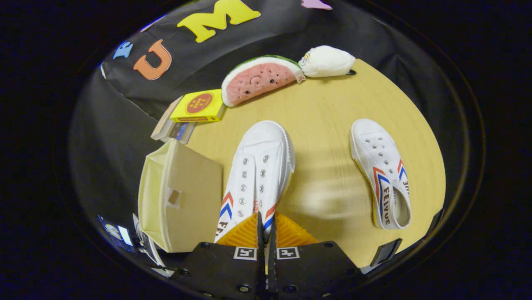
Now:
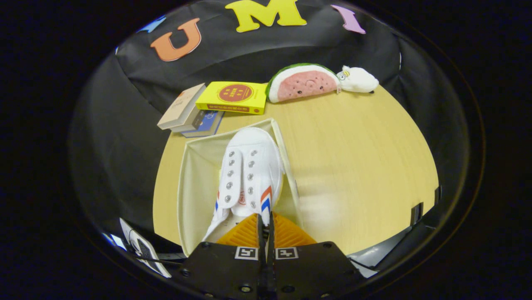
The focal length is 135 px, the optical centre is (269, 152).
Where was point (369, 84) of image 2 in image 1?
[339, 63]
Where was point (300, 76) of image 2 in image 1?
[243, 75]
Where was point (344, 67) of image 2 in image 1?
[310, 50]
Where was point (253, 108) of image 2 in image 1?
[210, 117]
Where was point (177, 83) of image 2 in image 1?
[165, 97]
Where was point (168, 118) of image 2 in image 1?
[155, 132]
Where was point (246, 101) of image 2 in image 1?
[204, 110]
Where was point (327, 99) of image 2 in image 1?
[287, 92]
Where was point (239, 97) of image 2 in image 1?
[200, 107]
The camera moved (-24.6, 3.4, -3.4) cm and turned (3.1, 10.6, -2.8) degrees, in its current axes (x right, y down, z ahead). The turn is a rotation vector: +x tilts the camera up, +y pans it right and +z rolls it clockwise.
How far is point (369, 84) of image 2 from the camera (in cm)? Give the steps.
Same point in image 1: (339, 63)
Lens distortion: too large to triangulate
Depth by eye ≈ 36.7 cm
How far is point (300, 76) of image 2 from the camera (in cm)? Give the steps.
Same point in image 1: (243, 75)
Lens distortion: too large to triangulate
Depth by eye ≈ 38.9 cm
